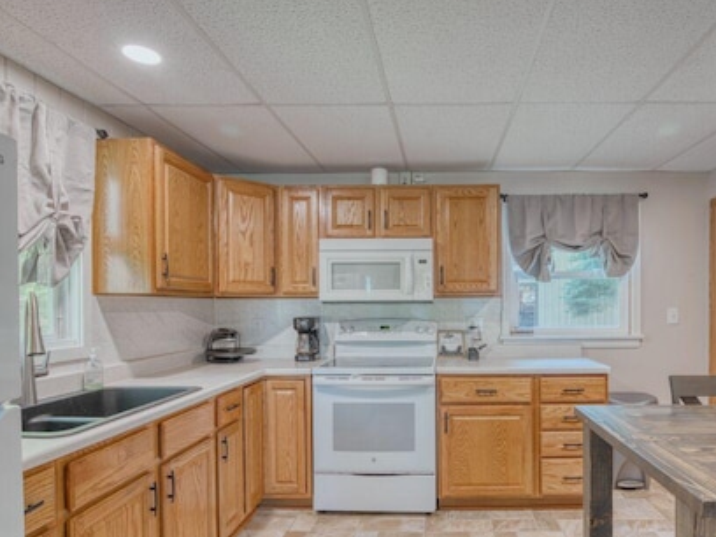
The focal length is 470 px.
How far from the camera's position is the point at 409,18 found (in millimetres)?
1675

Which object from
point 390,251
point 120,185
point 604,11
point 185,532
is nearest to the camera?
point 604,11

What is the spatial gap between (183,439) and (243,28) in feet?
5.47

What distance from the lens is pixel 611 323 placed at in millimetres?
3334

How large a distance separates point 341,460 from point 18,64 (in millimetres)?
2456

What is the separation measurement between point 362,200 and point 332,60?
4.48 ft

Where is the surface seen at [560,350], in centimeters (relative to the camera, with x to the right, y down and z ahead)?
(155, 62, 330)

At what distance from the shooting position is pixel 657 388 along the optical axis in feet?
10.5

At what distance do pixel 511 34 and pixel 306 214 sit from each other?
196 centimetres

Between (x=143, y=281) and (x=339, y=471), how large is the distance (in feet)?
5.03

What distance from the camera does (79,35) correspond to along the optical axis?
78.2 inches

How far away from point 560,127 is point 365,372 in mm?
1831

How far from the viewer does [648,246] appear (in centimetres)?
329

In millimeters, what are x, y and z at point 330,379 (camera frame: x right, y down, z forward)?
(-144, 697, 2898)

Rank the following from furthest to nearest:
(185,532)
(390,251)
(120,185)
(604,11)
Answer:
(390,251) > (120,185) > (185,532) > (604,11)

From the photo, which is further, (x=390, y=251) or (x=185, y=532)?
(x=390, y=251)

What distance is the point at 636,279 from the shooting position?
10.8ft

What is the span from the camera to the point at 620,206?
3.27 metres

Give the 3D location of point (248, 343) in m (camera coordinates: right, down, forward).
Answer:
(-0.80, 0.59, 3.71)

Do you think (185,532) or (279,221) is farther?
(279,221)

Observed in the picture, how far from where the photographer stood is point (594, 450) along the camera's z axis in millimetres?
1551

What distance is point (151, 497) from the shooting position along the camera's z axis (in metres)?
1.90

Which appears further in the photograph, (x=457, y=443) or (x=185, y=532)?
(x=457, y=443)
